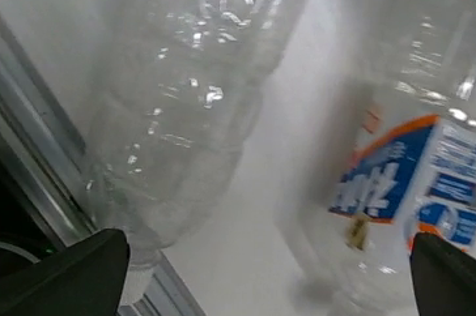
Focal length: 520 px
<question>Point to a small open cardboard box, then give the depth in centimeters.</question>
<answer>not in the image</answer>
<question>Figure out whether the unlabelled bottle at (209, 62) lies left or right of the hand.</question>
<answer>left</answer>
